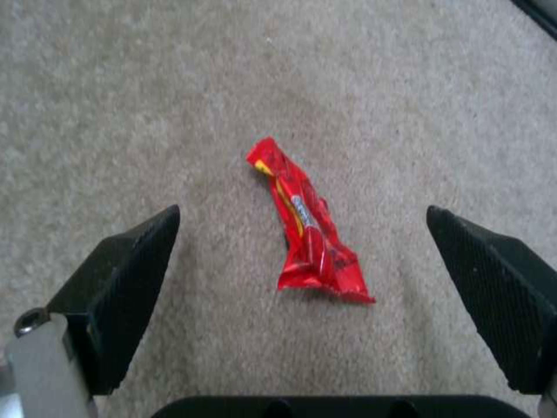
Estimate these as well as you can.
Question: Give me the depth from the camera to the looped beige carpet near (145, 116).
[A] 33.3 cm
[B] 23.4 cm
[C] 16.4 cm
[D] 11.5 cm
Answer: [C] 16.4 cm

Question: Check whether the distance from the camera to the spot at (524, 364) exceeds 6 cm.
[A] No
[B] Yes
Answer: [B] Yes

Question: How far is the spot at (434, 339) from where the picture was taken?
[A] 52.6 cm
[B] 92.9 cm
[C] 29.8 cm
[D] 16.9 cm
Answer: [D] 16.9 cm

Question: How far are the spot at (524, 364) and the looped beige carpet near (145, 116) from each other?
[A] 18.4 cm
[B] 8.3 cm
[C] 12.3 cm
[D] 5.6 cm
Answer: [A] 18.4 cm

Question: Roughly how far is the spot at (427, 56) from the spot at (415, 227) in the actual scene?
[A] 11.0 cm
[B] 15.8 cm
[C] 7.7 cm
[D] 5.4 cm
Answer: [B] 15.8 cm

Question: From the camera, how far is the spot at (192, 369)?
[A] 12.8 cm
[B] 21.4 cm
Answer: [A] 12.8 cm

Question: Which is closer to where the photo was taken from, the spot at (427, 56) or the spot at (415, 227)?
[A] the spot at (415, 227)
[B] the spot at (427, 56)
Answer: [A] the spot at (415, 227)

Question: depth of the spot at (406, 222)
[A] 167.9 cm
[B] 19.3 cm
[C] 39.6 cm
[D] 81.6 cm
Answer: [B] 19.3 cm

